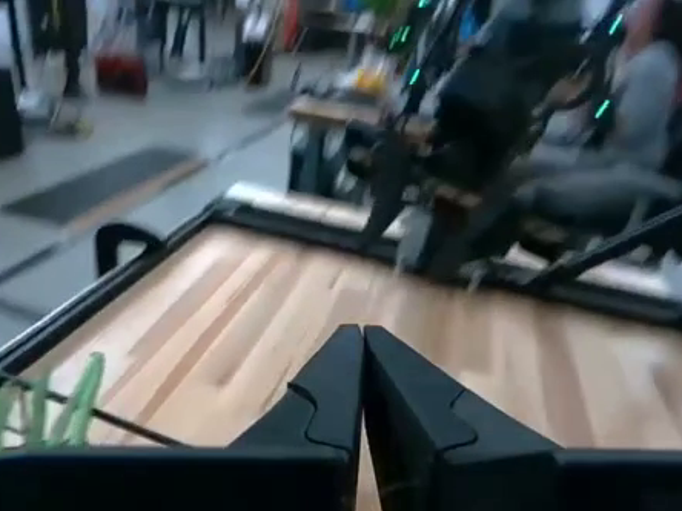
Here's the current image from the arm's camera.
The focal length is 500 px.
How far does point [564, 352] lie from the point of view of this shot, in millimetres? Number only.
599
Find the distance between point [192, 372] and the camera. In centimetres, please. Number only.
49
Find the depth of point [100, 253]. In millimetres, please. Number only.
656
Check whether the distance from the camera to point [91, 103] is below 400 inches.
yes
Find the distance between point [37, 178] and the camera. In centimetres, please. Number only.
297
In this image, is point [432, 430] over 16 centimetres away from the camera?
no
